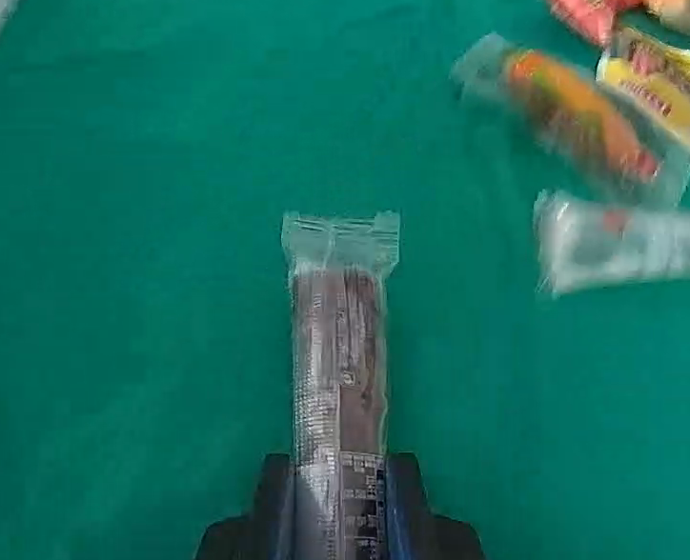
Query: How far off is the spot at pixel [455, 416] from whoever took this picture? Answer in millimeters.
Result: Roughly 142 mm
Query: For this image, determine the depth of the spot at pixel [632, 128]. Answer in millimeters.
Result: Roughly 206 mm
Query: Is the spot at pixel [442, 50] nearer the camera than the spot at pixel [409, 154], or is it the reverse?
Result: The spot at pixel [409, 154]
